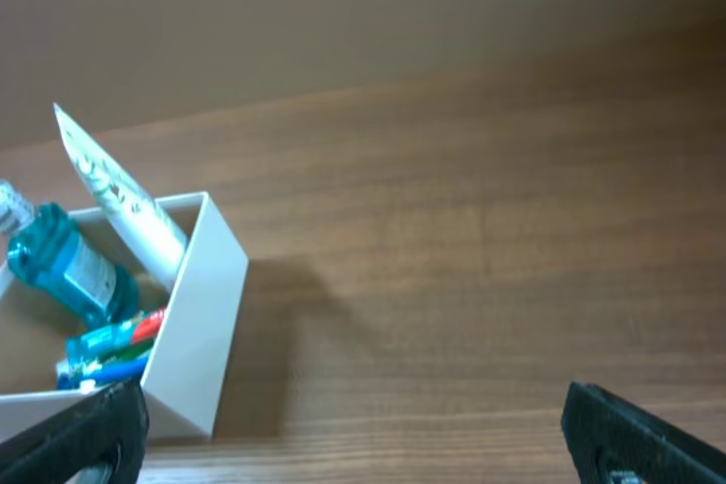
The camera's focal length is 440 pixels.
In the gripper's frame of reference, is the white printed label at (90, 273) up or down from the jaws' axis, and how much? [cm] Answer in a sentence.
It's 12.0 cm down in the gripper's frame.
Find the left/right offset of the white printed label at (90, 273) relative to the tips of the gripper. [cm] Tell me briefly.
Roughly 25.2 cm left.
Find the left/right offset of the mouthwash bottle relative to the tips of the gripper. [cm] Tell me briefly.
Roughly 26.1 cm left.
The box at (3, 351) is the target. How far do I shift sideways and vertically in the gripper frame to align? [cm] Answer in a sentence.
It's 30.8 cm left and 16.6 cm down.
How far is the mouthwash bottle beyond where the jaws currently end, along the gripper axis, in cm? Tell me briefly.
24.6 cm ahead.
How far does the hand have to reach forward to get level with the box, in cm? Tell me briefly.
Approx. 21.9 cm.
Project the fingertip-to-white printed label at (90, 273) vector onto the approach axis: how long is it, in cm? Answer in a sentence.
I'd say 27.3 cm.
